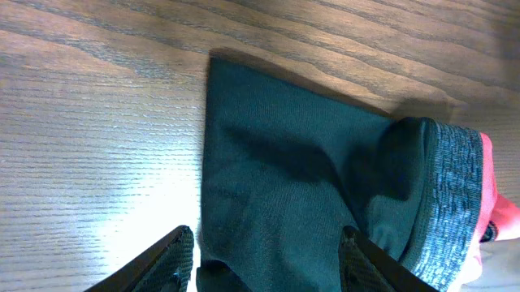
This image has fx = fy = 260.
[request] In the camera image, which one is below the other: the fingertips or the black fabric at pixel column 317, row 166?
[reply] the fingertips
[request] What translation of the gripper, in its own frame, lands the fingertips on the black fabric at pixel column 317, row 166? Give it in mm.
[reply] right: 42 millimetres, then down: 28 millimetres, then forward: 101 millimetres
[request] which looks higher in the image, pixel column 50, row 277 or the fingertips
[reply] the fingertips
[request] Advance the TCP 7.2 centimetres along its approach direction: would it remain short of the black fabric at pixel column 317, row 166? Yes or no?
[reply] yes
